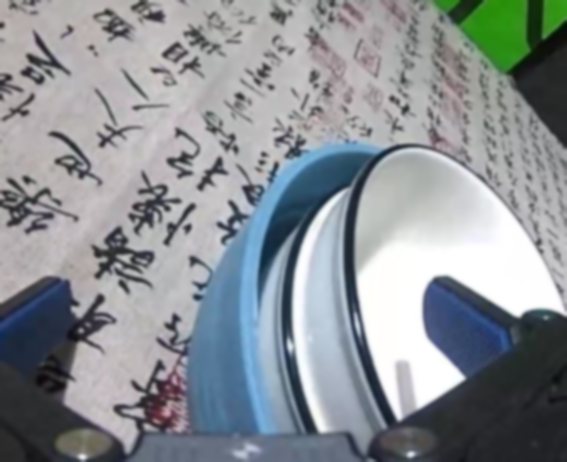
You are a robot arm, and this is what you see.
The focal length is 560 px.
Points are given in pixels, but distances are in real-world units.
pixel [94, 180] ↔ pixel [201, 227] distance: 1.8 inches
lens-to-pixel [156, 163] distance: 8.5 inches
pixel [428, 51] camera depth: 20.1 inches
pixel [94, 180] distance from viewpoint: 7.6 inches
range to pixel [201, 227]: 8.5 inches
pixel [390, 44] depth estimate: 17.7 inches
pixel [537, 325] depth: 3.9 inches
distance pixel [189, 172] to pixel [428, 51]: 14.6 inches
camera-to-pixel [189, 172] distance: 8.8 inches
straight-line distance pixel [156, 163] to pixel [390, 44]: 11.9 inches
